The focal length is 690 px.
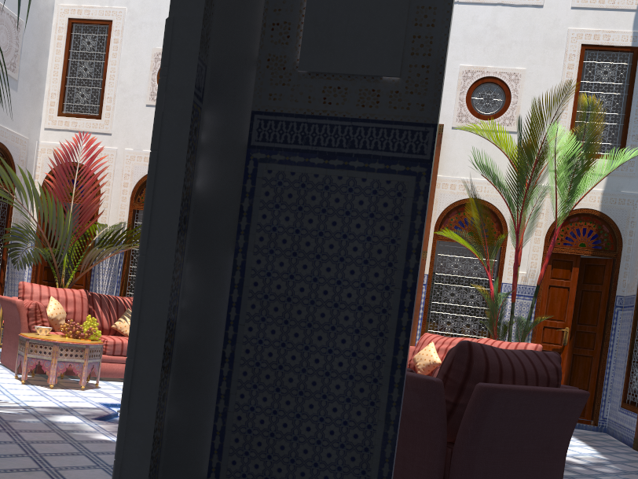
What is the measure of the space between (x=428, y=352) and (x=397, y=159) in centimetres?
359

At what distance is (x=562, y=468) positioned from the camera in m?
2.49

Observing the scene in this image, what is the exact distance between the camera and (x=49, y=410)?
363 cm

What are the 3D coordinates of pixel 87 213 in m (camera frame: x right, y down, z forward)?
(-1.97, -0.22, 5.88)

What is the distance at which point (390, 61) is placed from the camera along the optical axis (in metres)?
1.77

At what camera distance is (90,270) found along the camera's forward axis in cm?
677

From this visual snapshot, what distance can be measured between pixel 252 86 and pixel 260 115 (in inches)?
3.3

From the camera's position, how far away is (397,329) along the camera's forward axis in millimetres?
1691

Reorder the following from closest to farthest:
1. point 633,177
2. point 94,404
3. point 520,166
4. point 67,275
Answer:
point 94,404, point 520,166, point 633,177, point 67,275

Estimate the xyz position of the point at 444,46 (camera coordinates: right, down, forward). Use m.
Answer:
(0.30, -0.46, 1.76)

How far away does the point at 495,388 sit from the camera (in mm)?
2181

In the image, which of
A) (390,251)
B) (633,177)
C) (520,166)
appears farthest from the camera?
(633,177)

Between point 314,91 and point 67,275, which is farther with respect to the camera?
point 67,275

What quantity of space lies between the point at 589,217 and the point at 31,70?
5370 mm

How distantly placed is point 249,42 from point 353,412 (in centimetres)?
98

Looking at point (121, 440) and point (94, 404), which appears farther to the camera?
point (94, 404)

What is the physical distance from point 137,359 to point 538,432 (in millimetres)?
1539

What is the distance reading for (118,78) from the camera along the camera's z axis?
22.9 ft

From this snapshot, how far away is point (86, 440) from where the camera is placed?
3009 mm

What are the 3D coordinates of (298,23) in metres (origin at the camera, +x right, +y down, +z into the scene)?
(-0.05, -0.54, 1.83)

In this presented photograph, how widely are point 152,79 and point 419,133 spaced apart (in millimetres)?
5644

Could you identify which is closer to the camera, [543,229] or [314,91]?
[314,91]

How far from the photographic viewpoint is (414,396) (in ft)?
7.45
